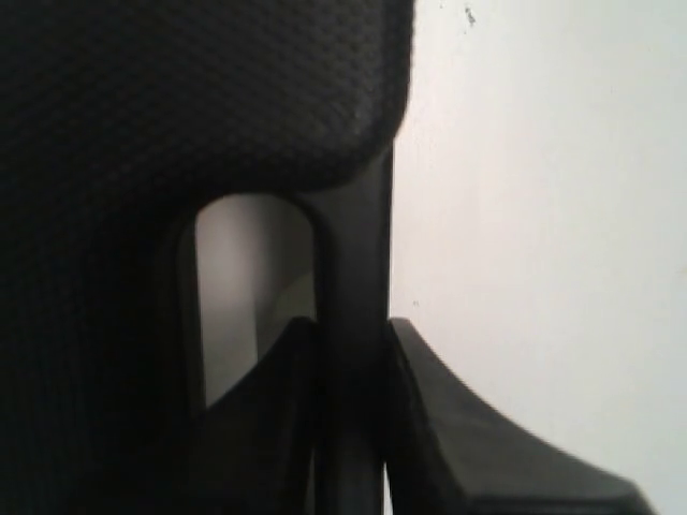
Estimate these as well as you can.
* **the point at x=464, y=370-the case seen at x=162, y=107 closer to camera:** the case seen at x=162, y=107
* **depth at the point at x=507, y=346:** 0.160 meters
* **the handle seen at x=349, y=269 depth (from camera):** 0.098 meters
